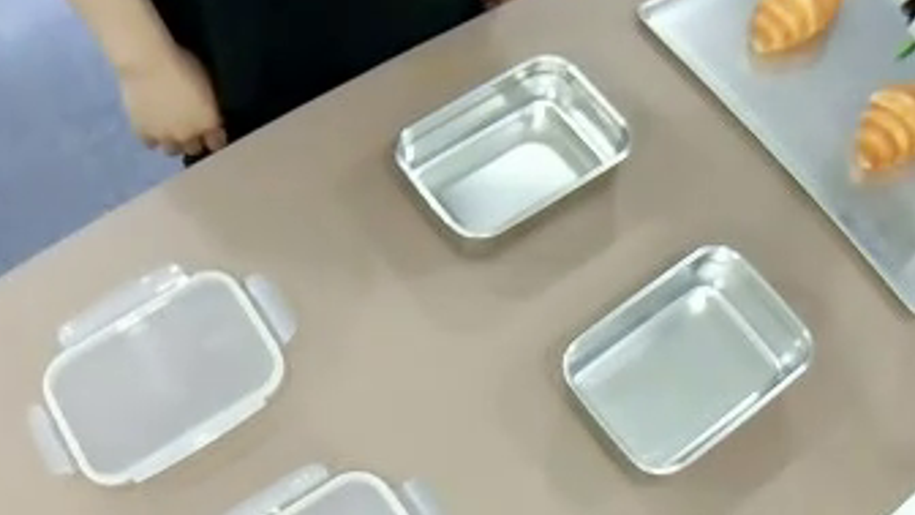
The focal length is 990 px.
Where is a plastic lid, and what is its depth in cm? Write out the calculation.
Location: (186, 361)
Endpoints: (66, 442), (260, 315)
Size in the image = √((260 − 66)² + (442 − 315)²) = 232 px
True size ≈ 19.1 cm
Distance from the camera = focal length × true size ÷ size in the image = 990 × 19.1 ÷ 232 = 81.5 cm
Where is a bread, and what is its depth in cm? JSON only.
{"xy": [799, 4], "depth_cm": 88.5}
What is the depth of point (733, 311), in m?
0.798
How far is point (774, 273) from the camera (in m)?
0.824
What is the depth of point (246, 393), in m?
0.782
